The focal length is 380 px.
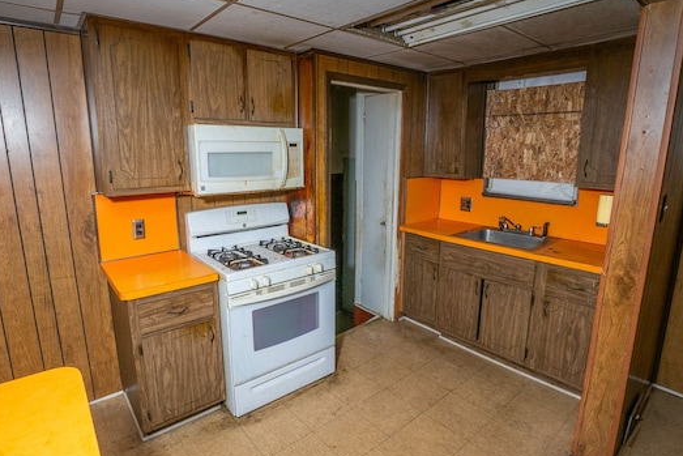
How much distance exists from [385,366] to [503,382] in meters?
0.81

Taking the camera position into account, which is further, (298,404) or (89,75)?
(298,404)

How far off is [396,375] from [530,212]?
5.55 ft

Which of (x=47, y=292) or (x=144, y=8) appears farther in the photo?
(x=47, y=292)

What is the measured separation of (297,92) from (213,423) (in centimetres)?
221

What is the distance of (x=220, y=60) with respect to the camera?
7.34 ft

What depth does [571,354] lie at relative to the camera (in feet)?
8.13

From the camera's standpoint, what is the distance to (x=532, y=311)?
2.63 meters

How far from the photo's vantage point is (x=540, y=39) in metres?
2.28

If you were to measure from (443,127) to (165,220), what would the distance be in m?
2.35

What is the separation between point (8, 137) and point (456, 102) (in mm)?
3028

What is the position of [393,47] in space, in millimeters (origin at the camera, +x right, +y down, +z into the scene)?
(339, -1186, 2452)

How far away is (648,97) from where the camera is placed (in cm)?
157

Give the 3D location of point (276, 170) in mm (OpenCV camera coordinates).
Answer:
(-439, -384, 2474)

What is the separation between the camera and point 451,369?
2818 millimetres

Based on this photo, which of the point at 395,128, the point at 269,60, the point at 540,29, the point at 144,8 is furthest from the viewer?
the point at 395,128

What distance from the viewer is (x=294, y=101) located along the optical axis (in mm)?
2629

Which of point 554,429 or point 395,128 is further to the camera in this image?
point 395,128

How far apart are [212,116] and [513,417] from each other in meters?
2.58

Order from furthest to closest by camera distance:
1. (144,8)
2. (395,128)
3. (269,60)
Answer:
(395,128), (269,60), (144,8)

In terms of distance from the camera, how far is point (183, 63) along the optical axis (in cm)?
212

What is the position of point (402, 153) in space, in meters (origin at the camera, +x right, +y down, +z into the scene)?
(0.52, -0.64, 3.24)

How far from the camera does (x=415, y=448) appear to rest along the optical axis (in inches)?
81.8
